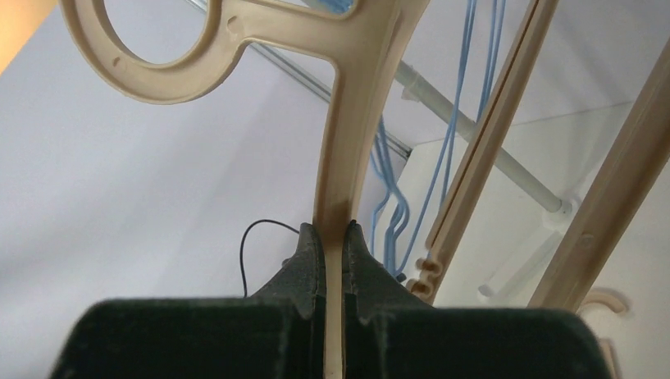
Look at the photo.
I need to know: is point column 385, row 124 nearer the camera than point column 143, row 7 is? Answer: No.
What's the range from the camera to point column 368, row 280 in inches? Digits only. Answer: 3.4
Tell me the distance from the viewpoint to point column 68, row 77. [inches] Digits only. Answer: 31.8
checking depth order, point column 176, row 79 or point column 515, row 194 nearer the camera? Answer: point column 176, row 79
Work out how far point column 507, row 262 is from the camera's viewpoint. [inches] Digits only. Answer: 22.7
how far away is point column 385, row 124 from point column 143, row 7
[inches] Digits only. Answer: 27.6
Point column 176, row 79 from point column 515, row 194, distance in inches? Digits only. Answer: 25.8
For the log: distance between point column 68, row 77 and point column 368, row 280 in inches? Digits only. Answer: 38.9
